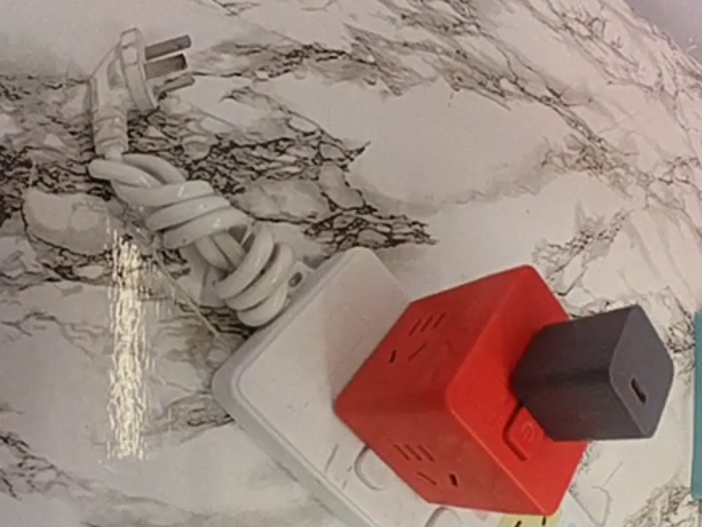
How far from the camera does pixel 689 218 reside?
436 mm

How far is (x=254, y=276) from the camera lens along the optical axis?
0.593 ft

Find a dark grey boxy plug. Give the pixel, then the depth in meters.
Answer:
[593, 372], 0.122 meters

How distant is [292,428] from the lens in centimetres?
17.4

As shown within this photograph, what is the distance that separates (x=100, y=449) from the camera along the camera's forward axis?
0.168m

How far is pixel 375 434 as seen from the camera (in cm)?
17.2

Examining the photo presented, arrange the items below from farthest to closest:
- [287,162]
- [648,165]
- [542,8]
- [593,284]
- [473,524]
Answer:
1. [648,165]
2. [542,8]
3. [593,284]
4. [287,162]
5. [473,524]

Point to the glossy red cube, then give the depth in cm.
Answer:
[457,377], 14.0 cm

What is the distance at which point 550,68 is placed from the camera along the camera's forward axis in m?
0.366

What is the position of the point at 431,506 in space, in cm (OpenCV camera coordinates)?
(3.1, 9.4, 19.2)

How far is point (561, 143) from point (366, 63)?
0.155 metres

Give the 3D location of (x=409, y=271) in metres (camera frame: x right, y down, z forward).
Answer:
(0.027, 0.004, 0.253)

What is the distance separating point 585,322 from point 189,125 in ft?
0.554

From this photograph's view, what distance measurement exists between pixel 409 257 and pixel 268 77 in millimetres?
107

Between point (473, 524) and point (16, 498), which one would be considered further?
point (473, 524)

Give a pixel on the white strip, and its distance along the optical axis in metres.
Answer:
(305,361), 0.183 metres

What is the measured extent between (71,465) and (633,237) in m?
0.382

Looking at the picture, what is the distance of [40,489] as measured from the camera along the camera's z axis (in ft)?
0.502

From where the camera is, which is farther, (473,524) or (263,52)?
(263,52)

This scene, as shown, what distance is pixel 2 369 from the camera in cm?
15.7
